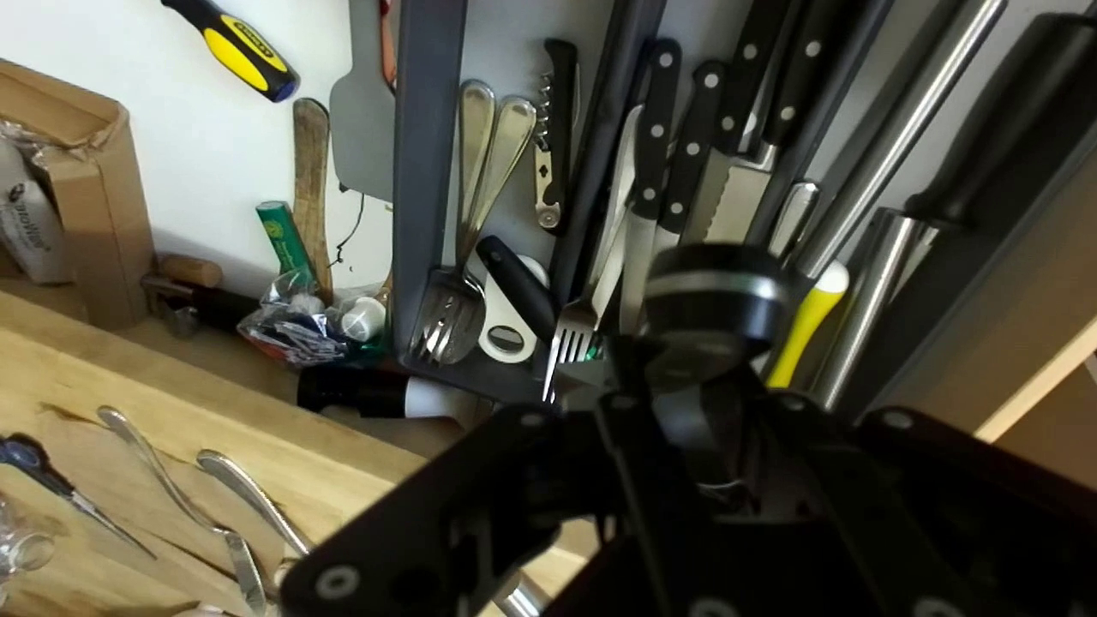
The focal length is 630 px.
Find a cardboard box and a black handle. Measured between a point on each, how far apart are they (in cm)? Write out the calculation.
Cardboard box: pixel (74, 116), depth ≈ 47.1 cm
Black handle: pixel (527, 294), depth ≈ 44.5 cm
Difference in the image plane ≈ 36.6 cm
Depth difference = 47.1 − 44.5 = 2.6 cm
Distance = √(difference in the image plane² + depth difference²) = √(36.6² + 2.6²) = 36.7 cm
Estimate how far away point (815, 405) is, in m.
0.129
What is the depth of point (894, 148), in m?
0.320
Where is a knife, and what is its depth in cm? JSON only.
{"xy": [664, 58], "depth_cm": 34.4}
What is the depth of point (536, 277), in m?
0.449
